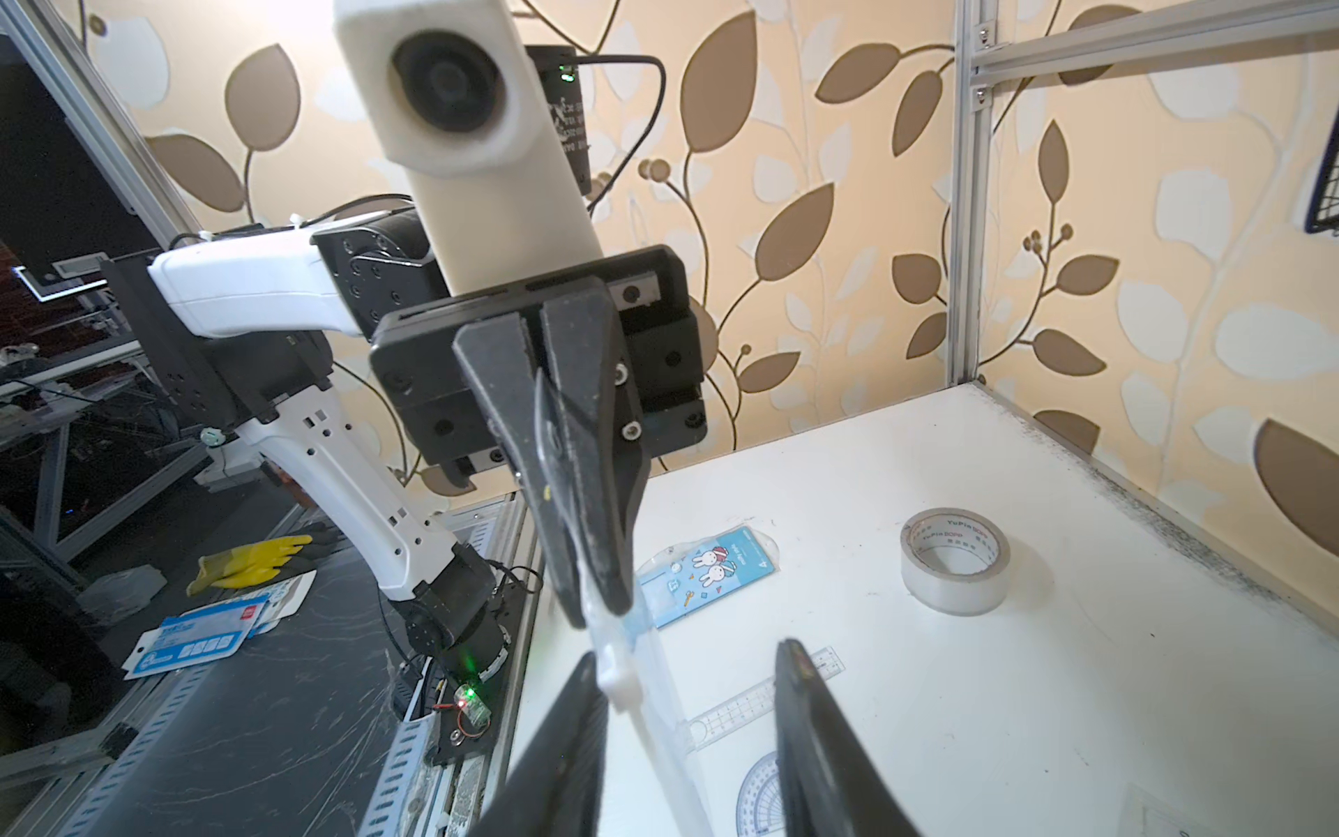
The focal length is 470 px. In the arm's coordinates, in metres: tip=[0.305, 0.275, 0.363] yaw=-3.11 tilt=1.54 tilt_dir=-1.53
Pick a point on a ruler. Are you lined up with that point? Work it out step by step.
Ruler: pixel (750, 704)
Going straight down, the gripper lands: below the image
Offset right in the image ≈ -0.019 m
Offset up in the image ≈ 0.202 m
Image right, in the arm's axes = (cos(yaw), sin(yaw)) = (cos(-3.11), sin(-3.11)) = (-1.000, -0.032)
Image up, in the arm's axes = (-sin(yaw), cos(yaw)) = (0.032, -1.000)
Move = offset right · image right + offset up · image up = -0.019 · (-1.000, -0.032) + 0.202 · (0.032, -1.000) = (0.025, -0.201) m
Target = tip + move = (0.305, 0.275) + (0.025, -0.201) = (0.330, 0.074) m
Distance to move = √(0.025² + (-0.201)²) = 0.203 m
Lined up (within 0.02 m)? 0.203 ≥ 0.02, so no
